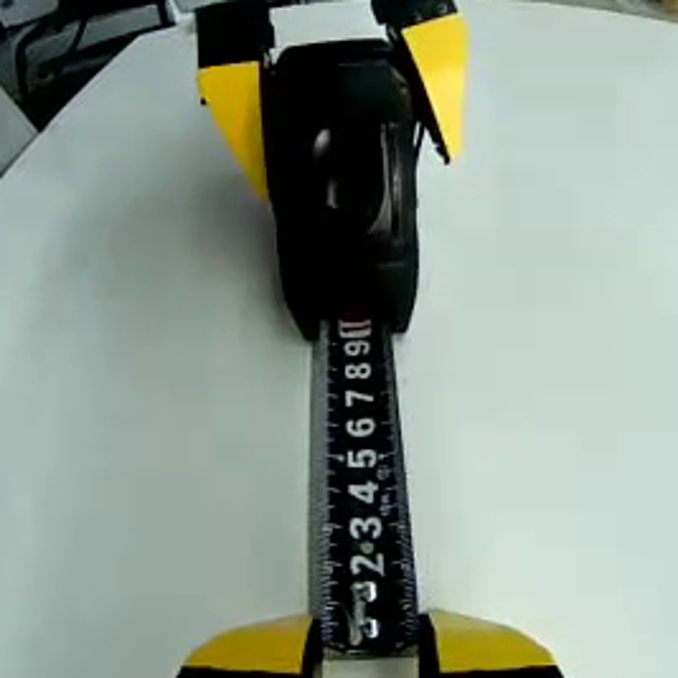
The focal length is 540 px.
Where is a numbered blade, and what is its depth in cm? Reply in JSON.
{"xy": [364, 577], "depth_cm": 11.5}
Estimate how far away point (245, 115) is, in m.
0.154
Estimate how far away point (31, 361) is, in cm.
19.0
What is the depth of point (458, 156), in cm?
25.8
